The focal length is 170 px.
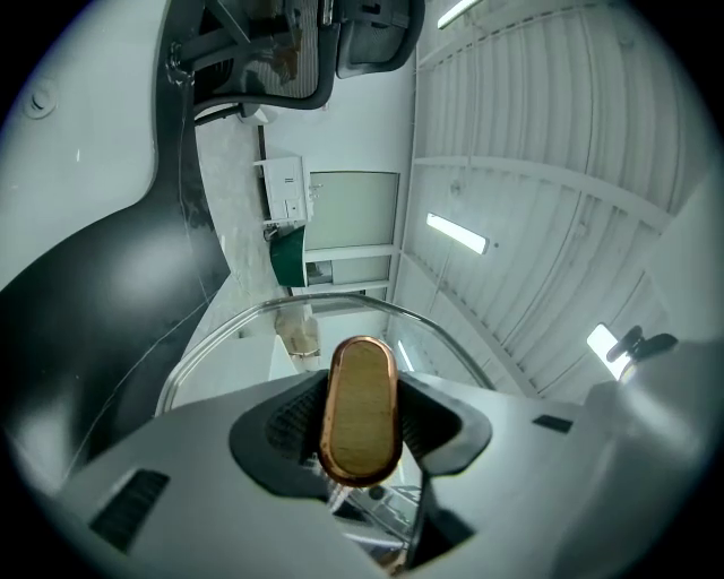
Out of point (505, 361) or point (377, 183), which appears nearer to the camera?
point (505, 361)

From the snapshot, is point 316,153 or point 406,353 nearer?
point 316,153

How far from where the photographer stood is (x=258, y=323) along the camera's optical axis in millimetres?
2024

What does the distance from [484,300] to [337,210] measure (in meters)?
3.009

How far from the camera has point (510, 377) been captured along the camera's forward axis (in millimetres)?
1447

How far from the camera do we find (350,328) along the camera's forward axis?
16.246 ft

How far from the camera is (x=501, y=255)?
1.673m

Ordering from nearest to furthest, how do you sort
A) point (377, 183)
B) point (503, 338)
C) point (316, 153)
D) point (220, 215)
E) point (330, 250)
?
point (220, 215) → point (503, 338) → point (316, 153) → point (377, 183) → point (330, 250)

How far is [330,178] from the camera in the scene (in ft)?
9.295

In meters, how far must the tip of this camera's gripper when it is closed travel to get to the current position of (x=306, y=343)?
3.173

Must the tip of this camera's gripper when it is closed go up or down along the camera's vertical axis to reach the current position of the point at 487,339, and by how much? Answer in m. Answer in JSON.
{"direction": "down", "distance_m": 0.623}

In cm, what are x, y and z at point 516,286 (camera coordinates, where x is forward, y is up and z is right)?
(152.7, 1.1, 172.2)

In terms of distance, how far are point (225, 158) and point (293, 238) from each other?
1.617 meters

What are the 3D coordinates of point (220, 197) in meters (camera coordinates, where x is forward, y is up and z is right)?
(1.226, 0.857, -1.343)

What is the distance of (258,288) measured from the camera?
216.7cm

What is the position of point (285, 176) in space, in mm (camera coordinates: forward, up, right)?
(2170, 1661, -1144)

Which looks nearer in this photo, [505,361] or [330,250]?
[505,361]

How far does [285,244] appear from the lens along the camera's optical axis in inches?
107.99

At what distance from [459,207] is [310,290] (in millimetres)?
3549

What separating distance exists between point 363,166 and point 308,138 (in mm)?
1108

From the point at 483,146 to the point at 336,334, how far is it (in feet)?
17.029

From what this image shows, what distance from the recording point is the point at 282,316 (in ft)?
9.162

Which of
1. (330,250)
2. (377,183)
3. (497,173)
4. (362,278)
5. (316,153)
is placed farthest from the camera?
(362,278)

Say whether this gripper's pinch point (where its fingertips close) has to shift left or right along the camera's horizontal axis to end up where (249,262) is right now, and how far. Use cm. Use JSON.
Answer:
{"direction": "left", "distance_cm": 143.3}

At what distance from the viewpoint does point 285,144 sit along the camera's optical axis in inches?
86.34

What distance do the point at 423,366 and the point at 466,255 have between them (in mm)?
2581

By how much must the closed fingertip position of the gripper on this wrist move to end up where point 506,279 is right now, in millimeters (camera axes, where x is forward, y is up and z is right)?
(1546, 145, 1682)
